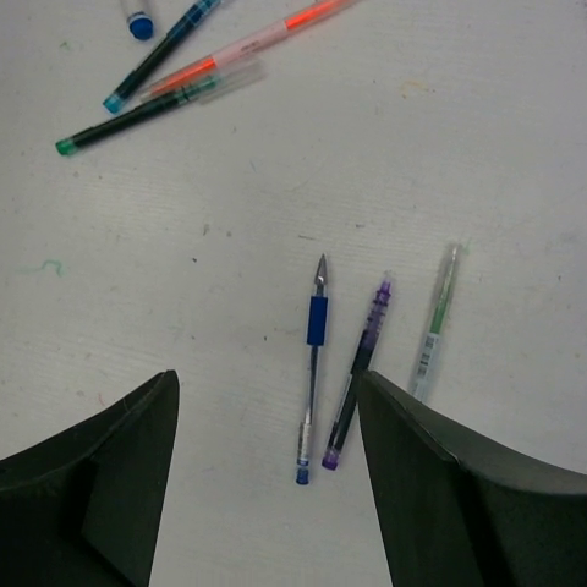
Could you tell me how far to the left or right the blue cap at (141, 25) is from the fingers?
(A) right by 0.08 m (B) left by 0.08 m
(B)
How much reach is still needed along the approach axis to get level with the blue cap at (141, 25)?
(A) 0.99 m (B) 0.12 m (C) 0.24 m (D) 0.49 m
(C)
Does the blue pen at (190, 21) appear on the left or right relative to the tool tip?
(A) right (B) left
(B)
How far does the arm still need to advance before the fingertips are even with the blue pen at (190, 21)?
(A) 0.24 m (B) 0.37 m (C) 0.57 m
(A)
